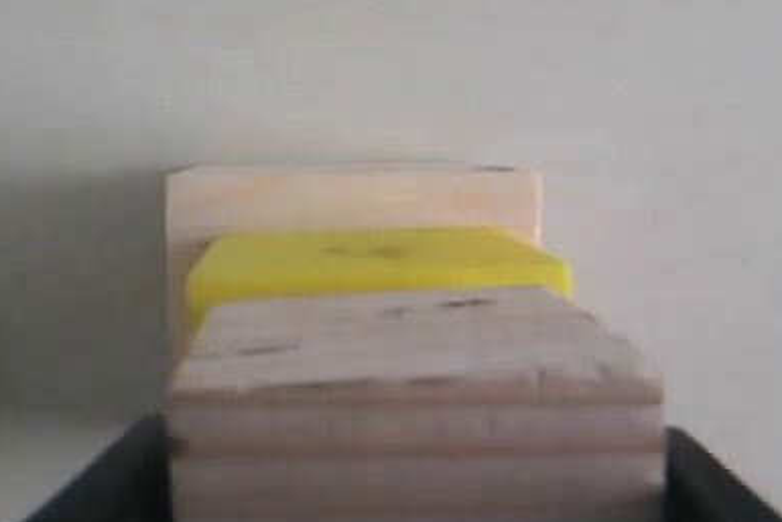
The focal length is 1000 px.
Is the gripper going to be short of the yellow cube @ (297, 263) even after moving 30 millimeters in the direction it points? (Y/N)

Y

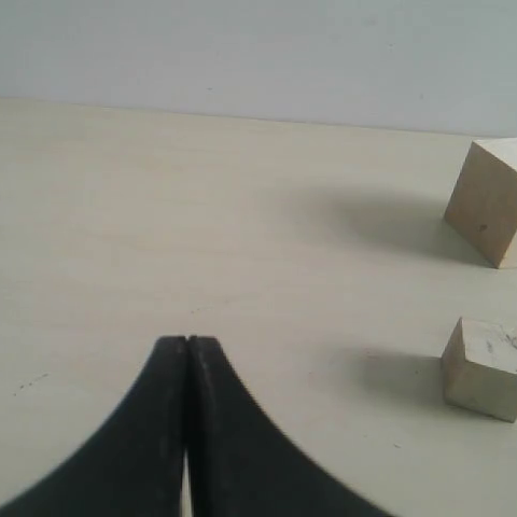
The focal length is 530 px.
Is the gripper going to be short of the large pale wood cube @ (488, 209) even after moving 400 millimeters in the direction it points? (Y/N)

N

